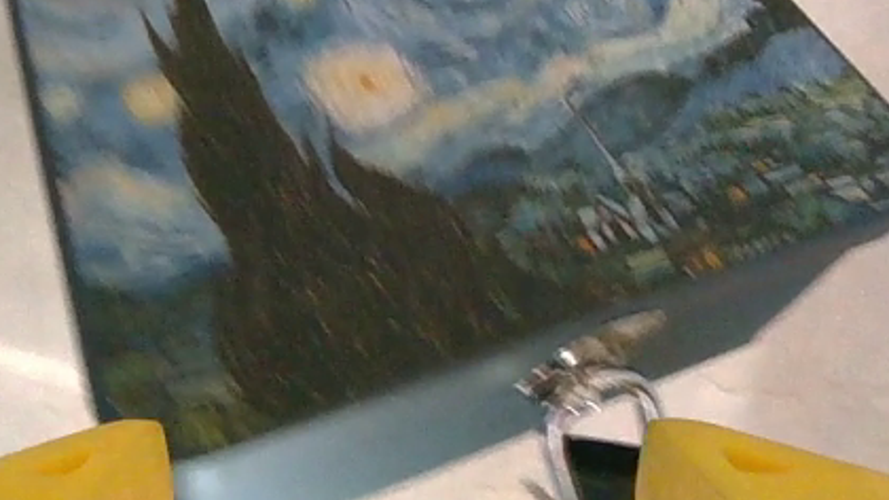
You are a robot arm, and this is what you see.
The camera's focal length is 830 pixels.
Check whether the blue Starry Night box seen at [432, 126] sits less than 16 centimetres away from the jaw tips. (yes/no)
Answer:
Yes
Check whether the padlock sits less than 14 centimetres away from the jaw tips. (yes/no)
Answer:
Yes
